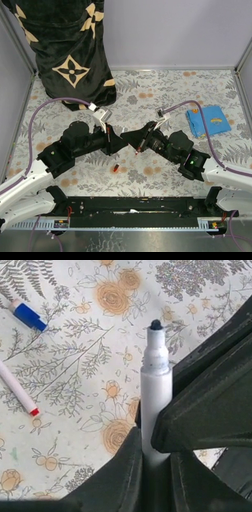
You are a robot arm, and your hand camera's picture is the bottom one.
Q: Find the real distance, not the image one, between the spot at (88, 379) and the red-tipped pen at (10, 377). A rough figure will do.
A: About 0.08 meters
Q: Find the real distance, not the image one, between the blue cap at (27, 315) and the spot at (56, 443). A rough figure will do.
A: About 0.13 meters
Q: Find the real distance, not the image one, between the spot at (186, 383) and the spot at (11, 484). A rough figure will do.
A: About 0.27 meters
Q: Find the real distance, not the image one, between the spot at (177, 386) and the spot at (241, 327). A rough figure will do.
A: About 0.03 meters
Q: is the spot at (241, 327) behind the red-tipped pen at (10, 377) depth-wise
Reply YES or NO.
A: NO
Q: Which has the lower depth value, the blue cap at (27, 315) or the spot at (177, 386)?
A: The spot at (177, 386)
